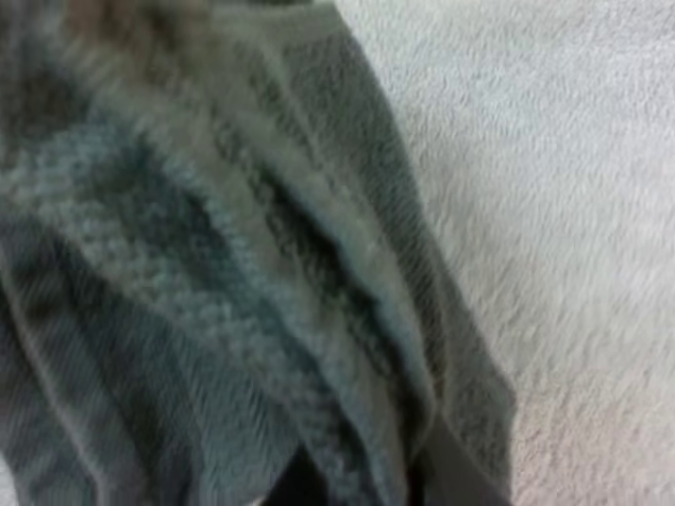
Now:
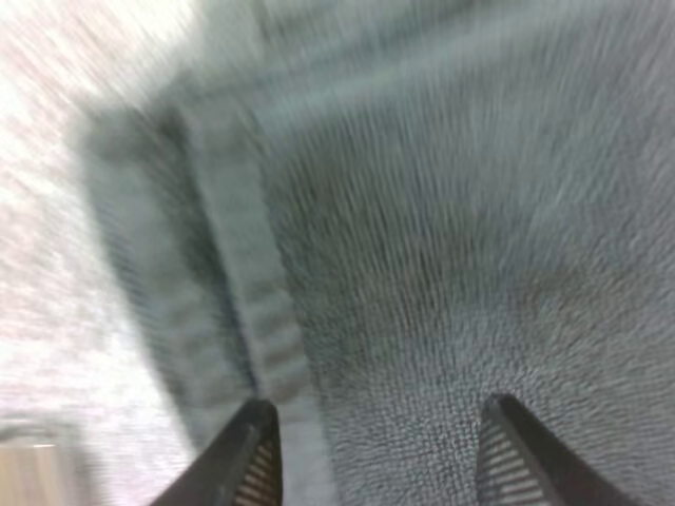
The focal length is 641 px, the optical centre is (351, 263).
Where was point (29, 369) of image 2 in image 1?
out of view
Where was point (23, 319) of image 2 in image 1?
out of view
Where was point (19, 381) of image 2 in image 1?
out of view
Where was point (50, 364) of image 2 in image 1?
out of view
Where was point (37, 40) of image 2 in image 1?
out of view
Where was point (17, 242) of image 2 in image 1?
out of view
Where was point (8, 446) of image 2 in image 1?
out of view
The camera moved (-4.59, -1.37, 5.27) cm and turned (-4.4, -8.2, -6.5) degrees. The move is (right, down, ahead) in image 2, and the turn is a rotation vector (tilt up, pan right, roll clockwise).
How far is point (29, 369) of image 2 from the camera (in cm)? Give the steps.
In image 1: out of view, so can't triangulate
Depth ≈ 21.0 cm
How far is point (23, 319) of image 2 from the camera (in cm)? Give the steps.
In image 1: out of view, so can't triangulate
Depth ≈ 20.6 cm
